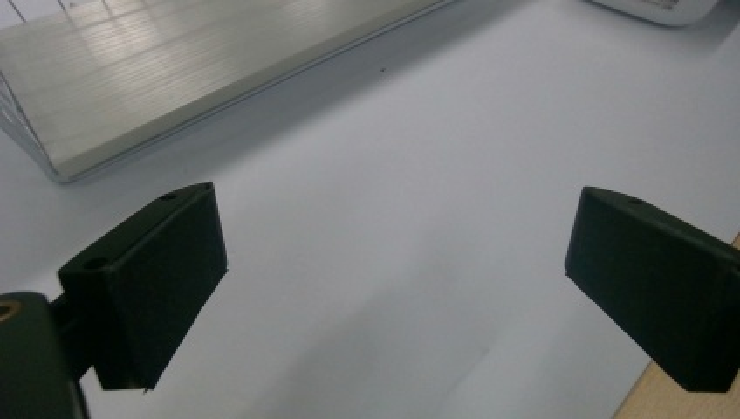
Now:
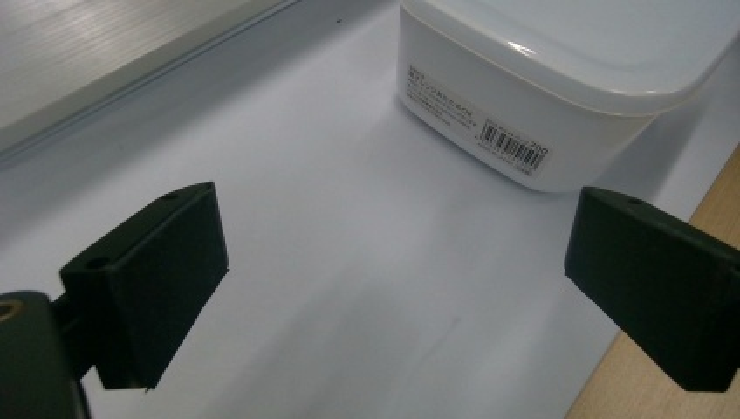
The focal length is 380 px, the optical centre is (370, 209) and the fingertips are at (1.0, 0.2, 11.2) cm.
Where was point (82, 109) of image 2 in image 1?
[155, 135]
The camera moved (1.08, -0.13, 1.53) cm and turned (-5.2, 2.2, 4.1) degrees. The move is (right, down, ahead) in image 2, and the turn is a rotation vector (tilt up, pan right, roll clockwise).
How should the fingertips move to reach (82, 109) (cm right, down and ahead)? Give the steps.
Same point in image 1: (155, 135)
Lens distortion: small
Without the rotation = (155, 135) rotated by (5.2, -2.2, -4.1) degrees = (124, 113)
Parallax in x = 124 - 82 = 42 px
Pixels from centre = 124 - 370 = -246 px
Depth = (focal length · move right - pixels from centre · move ahead) / parallax = (380 · 1.08 - (-246) · 1.53) / 42 = (410.4 - (-376.38)) / 42 = 786.78 / 42 = 18.7 cm
Right of the camera = (x - centre x) · depth / focal length = (82 - 370) · 18.7 / 380 = -14.2 cm
Down from the camera = (y - centre y) · depth / focal length = (109 - 209) · 18.7 / 380 = -4.9 cm
Offset = (right, down, depth) - fingertips = (-14.2, -4.9, 18.7) - (1.0, 0.2, 11.2) = (-15.2, -5.1, 7.5) cm
Would the fingertips close on that exact spot? no
